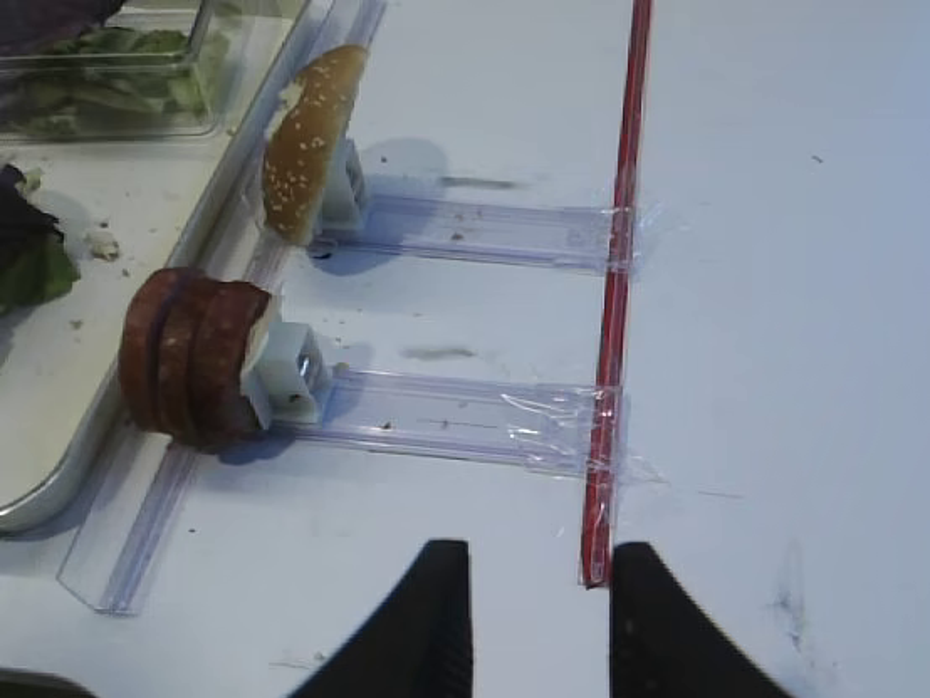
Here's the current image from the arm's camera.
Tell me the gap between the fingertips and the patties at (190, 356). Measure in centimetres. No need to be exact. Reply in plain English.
The separation between the fingertips and the patties at (190, 356) measures 21 centimetres.

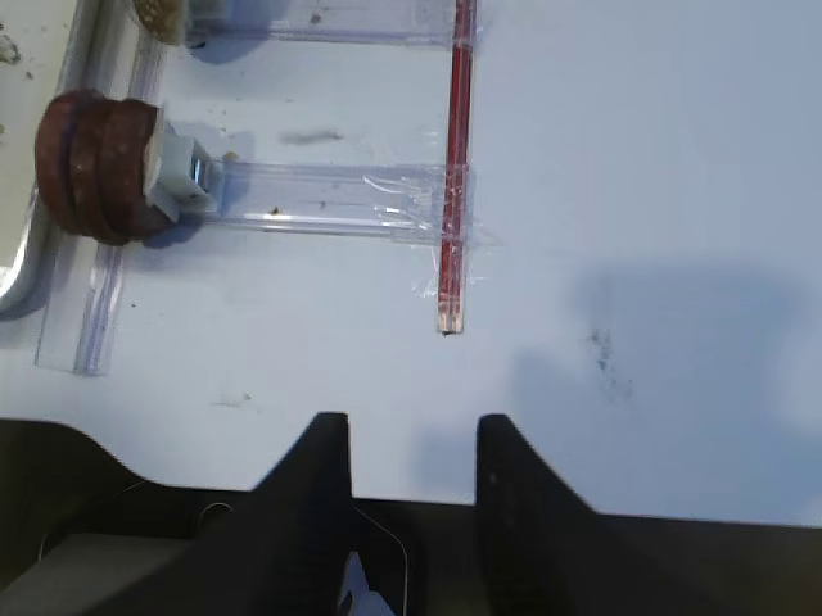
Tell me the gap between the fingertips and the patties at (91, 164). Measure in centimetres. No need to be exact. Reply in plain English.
The separation between the fingertips and the patties at (91, 164) measures 21 centimetres.

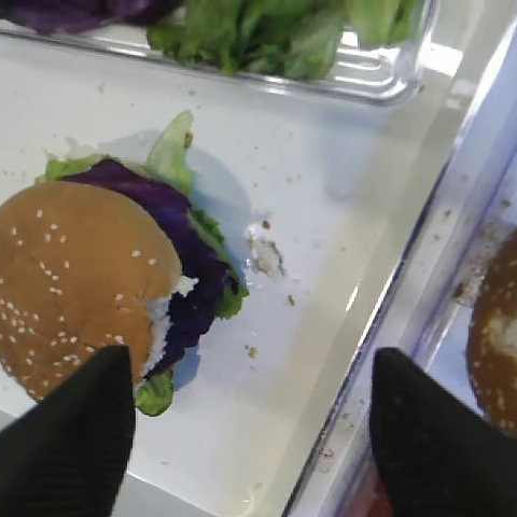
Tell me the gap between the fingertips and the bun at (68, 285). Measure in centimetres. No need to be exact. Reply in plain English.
The separation between the fingertips and the bun at (68, 285) measures 9 centimetres.

